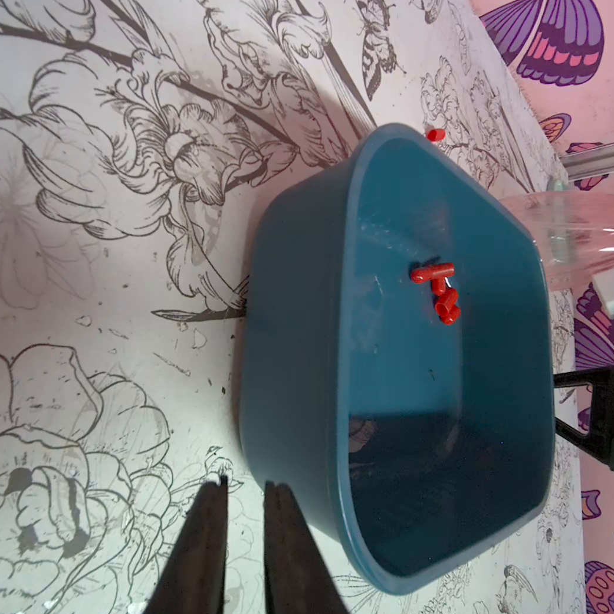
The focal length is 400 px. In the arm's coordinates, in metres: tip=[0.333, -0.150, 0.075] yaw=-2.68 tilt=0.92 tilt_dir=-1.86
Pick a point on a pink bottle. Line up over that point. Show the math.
Pink bottle: pixel (596, 231)
Where the gripper would land: (126, 450)
Error right in the picture ~ 0.337 m
Error up in the picture ~ 0.118 m
Picture right, in the arm's axes = (cos(yaw), sin(yaw)) = (cos(-2.68), sin(-2.68)) = (-0.895, -0.445)
Picture up, in the arm's axes = (-sin(yaw), cos(yaw)) = (0.445, -0.895)
Move = error right * picture right + error up * picture up = 0.337 * (-0.895, -0.445) + 0.118 * (0.445, -0.895) = (-0.249, -0.256) m
Target = tip + move = (0.333, -0.150) + (-0.249, -0.256) = (0.084, -0.406) m
Distance to move = sqrt((-0.249)**2 + (-0.256)**2) = 0.357 m
Lined up already (within 0.02 m)? 0.357 >= 0.02, so no
